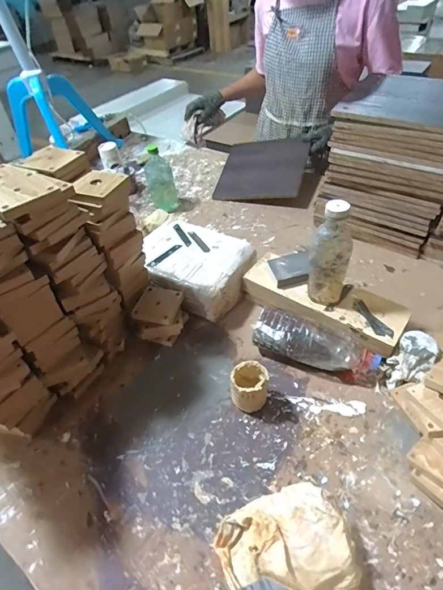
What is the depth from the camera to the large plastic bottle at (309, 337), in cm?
69.0
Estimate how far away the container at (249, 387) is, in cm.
63.7
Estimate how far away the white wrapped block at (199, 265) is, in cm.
85.2
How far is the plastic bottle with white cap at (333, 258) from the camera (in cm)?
66.3
